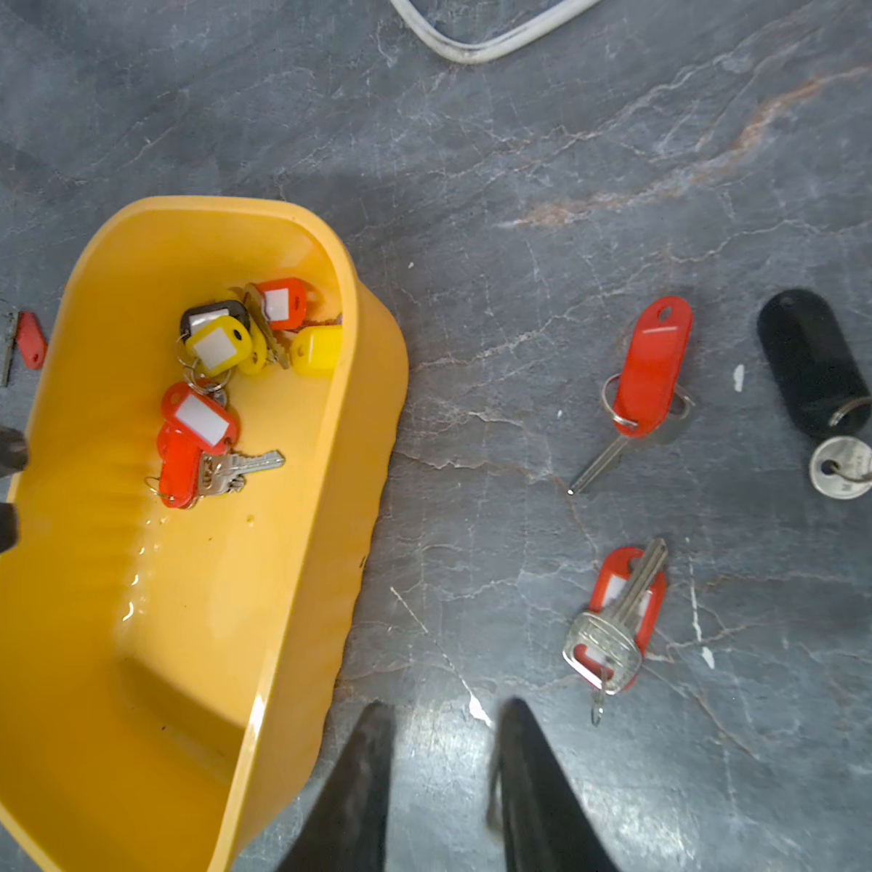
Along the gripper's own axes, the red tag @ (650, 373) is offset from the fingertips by 7.0 cm to the right, 2.9 cm up and 9.8 cm forward.
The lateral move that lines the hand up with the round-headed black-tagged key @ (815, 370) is 11.9 cm to the right.
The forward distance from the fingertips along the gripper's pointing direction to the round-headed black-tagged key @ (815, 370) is 8.8 cm.
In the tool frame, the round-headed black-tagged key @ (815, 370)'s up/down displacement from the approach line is 3.4 cm up.
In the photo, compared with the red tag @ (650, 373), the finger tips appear lower.
